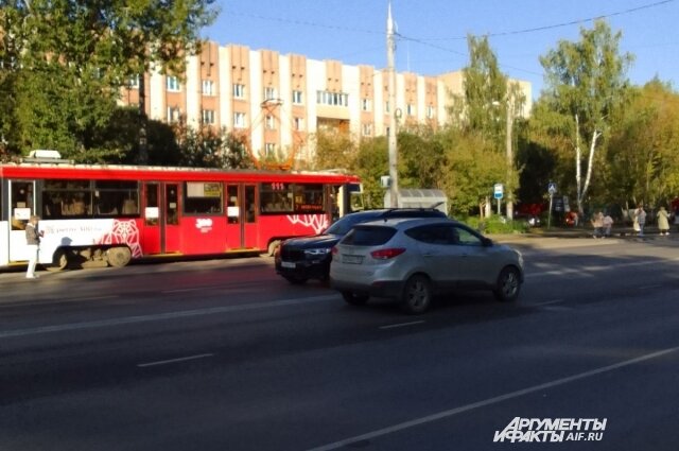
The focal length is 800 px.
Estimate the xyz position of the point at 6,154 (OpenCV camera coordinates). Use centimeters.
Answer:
(-1329, -284, 3184)

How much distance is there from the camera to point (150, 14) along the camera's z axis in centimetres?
3067

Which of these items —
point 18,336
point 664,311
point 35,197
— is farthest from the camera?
point 35,197

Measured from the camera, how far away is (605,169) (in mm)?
58312

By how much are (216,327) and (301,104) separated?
63367mm

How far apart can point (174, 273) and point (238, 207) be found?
220 inches

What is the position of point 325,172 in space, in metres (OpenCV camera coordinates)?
(-0.54, -2.01, 30.22)

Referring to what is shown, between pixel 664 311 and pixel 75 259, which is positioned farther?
pixel 75 259

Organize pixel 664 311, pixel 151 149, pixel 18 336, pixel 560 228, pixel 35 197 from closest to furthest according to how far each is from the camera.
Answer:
pixel 18 336, pixel 664 311, pixel 35 197, pixel 151 149, pixel 560 228

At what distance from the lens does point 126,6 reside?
29.8 m

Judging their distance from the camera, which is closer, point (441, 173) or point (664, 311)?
point (664, 311)

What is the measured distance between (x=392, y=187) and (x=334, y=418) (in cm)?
2740

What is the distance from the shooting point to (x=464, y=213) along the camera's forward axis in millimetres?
50344

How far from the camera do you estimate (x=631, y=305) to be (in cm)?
1404

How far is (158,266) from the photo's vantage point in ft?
80.0

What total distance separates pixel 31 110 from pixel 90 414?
2566cm

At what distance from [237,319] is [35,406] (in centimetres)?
547

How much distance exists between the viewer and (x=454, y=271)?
534 inches

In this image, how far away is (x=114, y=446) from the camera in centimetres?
598

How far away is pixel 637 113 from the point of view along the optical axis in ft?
191

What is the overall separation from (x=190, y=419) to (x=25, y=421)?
1.38m

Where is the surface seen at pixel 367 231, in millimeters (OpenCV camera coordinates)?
(477, 108, 13516)

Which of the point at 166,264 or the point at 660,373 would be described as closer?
the point at 660,373
